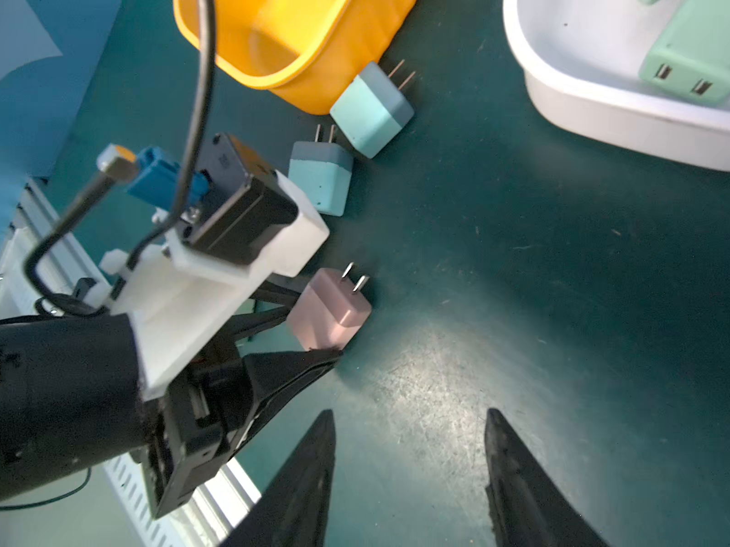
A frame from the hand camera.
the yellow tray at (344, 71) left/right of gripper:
Left.
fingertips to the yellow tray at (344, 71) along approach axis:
17.5 cm.
